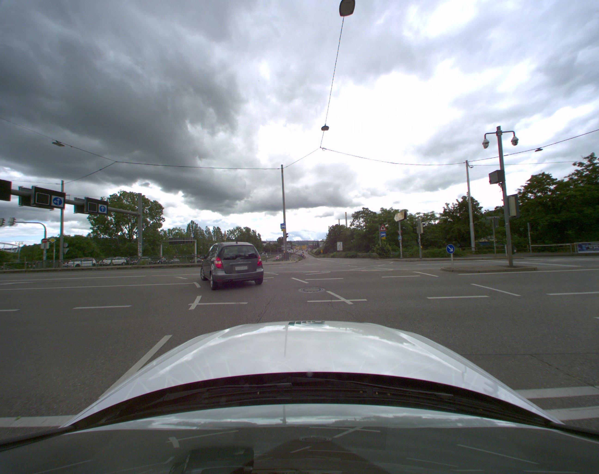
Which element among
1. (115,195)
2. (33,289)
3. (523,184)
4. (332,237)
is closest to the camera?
(33,289)

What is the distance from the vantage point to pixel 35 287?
31.7 ft

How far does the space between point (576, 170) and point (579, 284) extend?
32.1m

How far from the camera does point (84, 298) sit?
22.7 feet

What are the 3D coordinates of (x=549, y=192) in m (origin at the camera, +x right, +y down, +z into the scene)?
(26.81, -4.67, 24.46)

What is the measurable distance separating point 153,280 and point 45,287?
4281 mm

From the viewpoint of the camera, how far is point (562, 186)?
23555 mm

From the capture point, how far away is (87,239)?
4708cm

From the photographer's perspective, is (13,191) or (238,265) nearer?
(238,265)

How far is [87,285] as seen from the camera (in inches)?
384

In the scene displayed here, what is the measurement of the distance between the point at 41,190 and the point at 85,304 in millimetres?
15855

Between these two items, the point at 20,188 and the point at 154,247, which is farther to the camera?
the point at 154,247

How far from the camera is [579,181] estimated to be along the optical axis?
26.2 metres

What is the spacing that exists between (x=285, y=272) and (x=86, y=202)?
18600 millimetres

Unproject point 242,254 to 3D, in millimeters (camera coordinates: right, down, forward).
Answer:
(-2021, 612, 7341)

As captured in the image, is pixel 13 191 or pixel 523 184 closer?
pixel 13 191

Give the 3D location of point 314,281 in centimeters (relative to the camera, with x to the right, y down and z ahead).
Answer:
(40, 166, 819)

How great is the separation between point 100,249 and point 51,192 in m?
54.8

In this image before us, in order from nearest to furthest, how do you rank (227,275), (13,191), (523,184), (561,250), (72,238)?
(227,275), (13,191), (561,250), (523,184), (72,238)

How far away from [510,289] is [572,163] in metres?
33.7

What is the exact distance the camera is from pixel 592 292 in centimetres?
554

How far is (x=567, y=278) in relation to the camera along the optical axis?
732cm

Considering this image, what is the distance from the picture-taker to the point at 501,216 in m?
30.5
